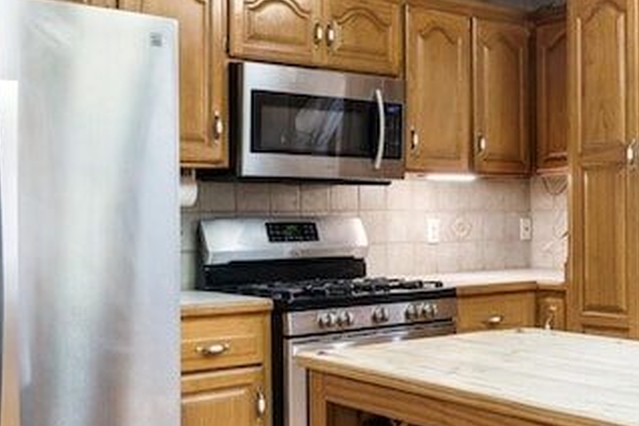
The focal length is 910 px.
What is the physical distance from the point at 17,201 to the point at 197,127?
1.03 m

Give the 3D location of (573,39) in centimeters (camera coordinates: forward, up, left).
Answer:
(380, 74, -108)

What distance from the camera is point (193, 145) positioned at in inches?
133

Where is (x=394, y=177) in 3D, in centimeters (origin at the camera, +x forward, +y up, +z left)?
(385, 15, -32)

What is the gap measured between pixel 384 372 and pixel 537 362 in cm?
32

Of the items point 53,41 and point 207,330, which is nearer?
point 53,41

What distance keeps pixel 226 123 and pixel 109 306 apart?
1.07 m

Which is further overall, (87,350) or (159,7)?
(159,7)

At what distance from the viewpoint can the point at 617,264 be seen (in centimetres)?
358

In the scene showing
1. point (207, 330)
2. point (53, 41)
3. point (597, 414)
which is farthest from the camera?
point (207, 330)

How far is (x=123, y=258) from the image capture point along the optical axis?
2.63 metres

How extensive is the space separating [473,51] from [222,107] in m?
1.33

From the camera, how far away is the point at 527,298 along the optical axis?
3898mm

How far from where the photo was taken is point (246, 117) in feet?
11.3

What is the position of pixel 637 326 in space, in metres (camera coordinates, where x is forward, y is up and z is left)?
(3.49, -0.45, -1.26)

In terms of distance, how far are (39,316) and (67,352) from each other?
0.13m

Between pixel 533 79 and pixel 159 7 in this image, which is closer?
pixel 159 7

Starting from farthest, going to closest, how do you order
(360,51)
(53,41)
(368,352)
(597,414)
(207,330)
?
(360,51), (207,330), (53,41), (368,352), (597,414)

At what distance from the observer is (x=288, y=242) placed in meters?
3.83

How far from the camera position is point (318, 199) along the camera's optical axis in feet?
13.2

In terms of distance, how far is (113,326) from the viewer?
2.61 m

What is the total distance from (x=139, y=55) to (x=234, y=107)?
2.59ft

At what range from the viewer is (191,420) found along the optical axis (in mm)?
3018
